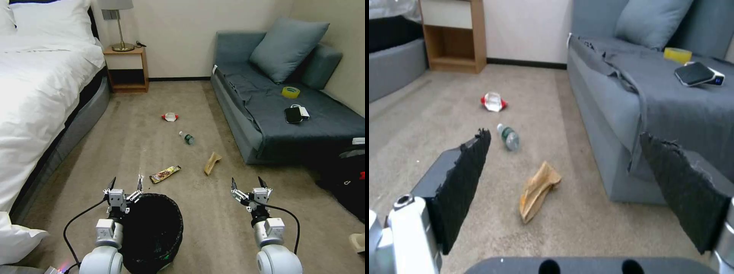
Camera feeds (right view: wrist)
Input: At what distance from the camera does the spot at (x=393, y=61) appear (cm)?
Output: 116.7 cm.
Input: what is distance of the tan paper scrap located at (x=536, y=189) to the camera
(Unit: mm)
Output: 609 mm.
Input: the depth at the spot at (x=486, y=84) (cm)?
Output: 143.4 cm.
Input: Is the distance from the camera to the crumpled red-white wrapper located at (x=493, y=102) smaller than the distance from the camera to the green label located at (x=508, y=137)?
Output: No.
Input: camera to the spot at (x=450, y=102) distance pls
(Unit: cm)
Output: 114.9 cm.
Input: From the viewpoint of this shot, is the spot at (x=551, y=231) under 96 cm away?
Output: Yes.
